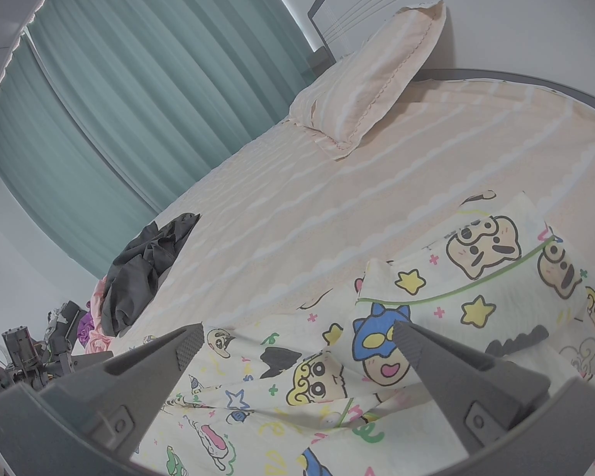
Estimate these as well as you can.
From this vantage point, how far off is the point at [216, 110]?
119.4 cm

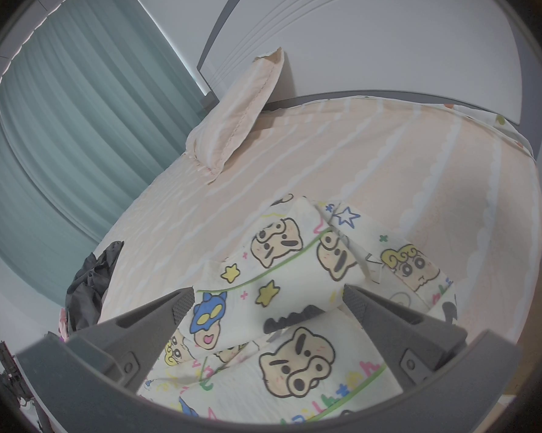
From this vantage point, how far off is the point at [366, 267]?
11.4 cm

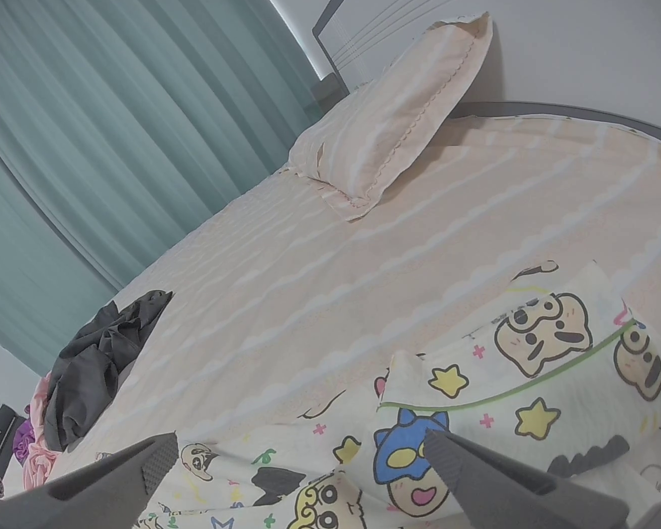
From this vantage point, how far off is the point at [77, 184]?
107.6 cm

